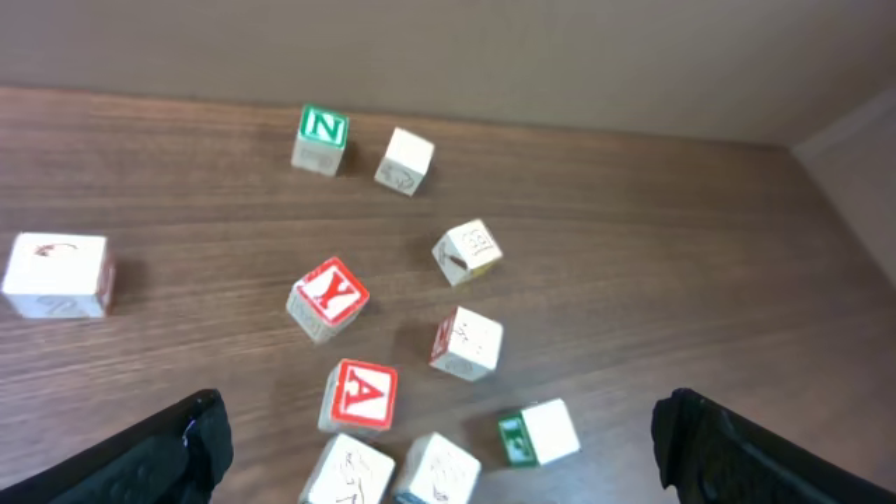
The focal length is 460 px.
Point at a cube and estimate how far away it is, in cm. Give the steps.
Position in the image: (360, 396)
Edge pixels: (353, 433), (366, 362)
Size in the image = √((366 - 353)² + (433 - 362)²) = 72 px
Real size ≈ 3.3 cm
Distance = focal length × real size / size in the image = 460 × 3.3 / 72 = 21.1 cm
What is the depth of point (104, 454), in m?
0.07
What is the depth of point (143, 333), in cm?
22.1
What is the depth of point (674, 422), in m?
0.09
